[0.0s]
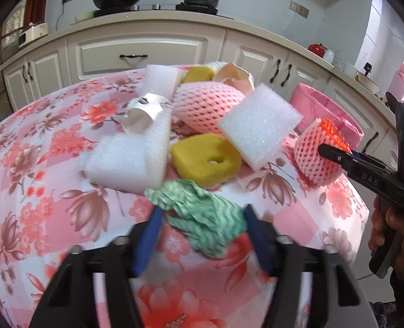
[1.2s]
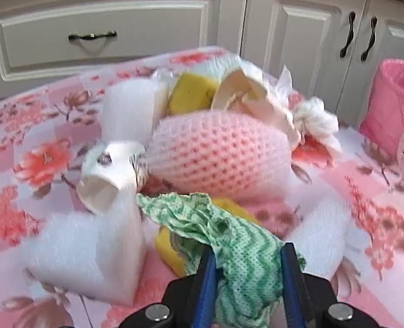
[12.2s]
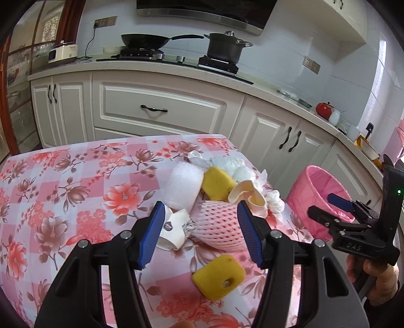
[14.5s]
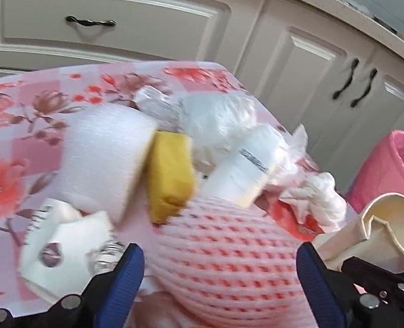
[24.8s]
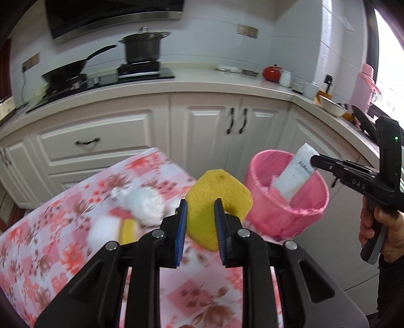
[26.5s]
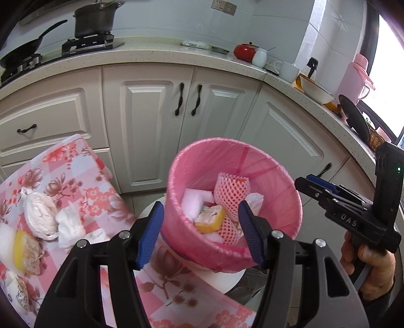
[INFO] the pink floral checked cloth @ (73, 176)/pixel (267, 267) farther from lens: the pink floral checked cloth @ (73, 176)
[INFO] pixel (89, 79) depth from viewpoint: 32 centimetres
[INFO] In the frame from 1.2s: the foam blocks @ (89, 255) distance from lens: 20 centimetres
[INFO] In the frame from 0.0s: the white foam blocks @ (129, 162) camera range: 14 centimetres
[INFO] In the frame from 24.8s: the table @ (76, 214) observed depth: 28 centimetres
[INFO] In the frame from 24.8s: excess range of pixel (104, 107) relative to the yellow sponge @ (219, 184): 34 centimetres
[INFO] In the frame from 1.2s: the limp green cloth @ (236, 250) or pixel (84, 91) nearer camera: the limp green cloth @ (236, 250)
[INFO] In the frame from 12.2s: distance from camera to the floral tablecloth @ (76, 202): 22 centimetres
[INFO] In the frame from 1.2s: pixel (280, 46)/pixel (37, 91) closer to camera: pixel (37, 91)
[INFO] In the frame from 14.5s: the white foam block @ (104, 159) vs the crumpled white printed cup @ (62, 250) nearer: the crumpled white printed cup
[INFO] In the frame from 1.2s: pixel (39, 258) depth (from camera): 20 centimetres
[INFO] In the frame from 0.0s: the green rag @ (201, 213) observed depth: 12 centimetres
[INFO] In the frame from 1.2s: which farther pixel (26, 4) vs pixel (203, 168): pixel (26, 4)
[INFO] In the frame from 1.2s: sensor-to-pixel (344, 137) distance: 36 centimetres
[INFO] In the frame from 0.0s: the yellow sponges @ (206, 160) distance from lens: 16 centimetres
